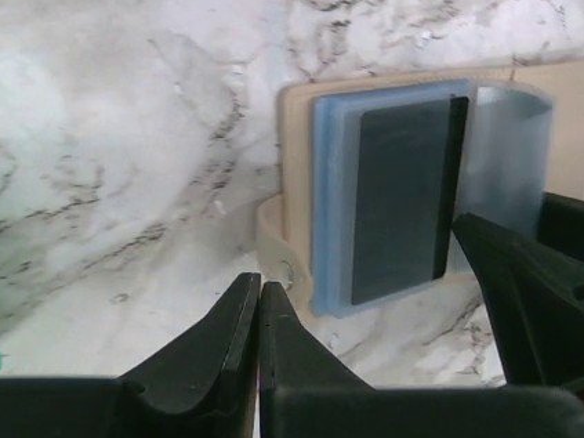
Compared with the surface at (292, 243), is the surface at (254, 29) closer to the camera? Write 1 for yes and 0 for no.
1
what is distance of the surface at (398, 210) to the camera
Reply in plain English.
The distance between the camera and the surface at (398, 210) comes out to 8.9 in.
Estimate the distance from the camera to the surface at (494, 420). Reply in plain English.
From the viewpoint of this photo, the surface at (494, 420) is 1.2 in away.
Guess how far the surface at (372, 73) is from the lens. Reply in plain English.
The surface at (372, 73) is at a depth of 8.3 in.
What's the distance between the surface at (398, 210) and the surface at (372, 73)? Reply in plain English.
In the real scene, the surface at (398, 210) and the surface at (372, 73) are separated by 2.2 in, point to point.
